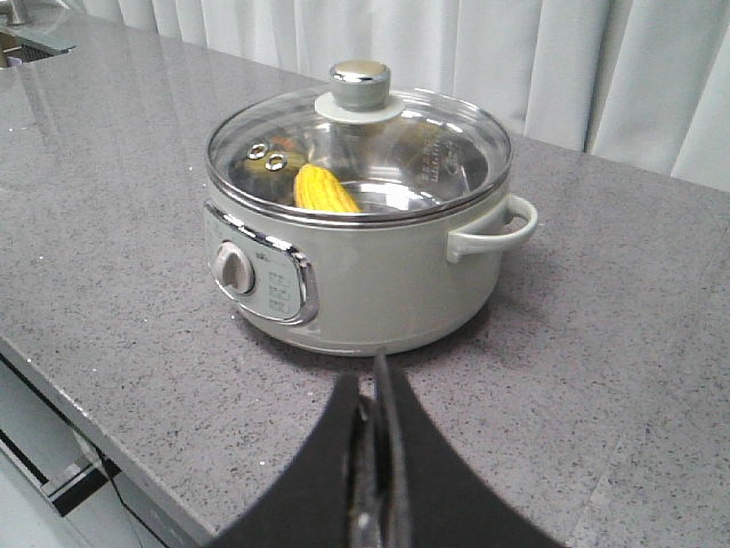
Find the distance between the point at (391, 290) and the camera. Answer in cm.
Roughly 38.0 cm.

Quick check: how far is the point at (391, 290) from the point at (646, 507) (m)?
Roughly 0.203 m.

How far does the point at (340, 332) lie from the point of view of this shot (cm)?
Roughly 39.9 cm.

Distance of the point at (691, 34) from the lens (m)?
Roughly 0.609 m.

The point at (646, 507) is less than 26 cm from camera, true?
Nope.

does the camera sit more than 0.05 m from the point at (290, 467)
Yep.

